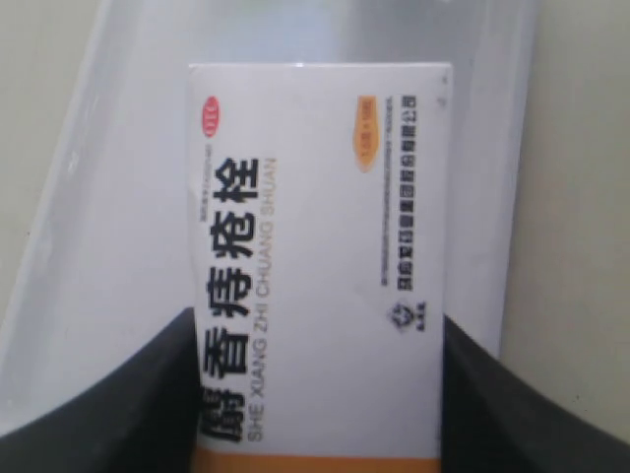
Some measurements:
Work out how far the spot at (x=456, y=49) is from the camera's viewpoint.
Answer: 7.7 in.
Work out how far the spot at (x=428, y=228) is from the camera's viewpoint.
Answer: 3.5 in.
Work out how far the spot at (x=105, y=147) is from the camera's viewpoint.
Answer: 8.9 in.
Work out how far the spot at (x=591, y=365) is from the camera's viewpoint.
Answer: 6.3 in.
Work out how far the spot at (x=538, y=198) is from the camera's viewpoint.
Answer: 6.9 in.
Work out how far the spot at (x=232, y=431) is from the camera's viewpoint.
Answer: 2.7 in.
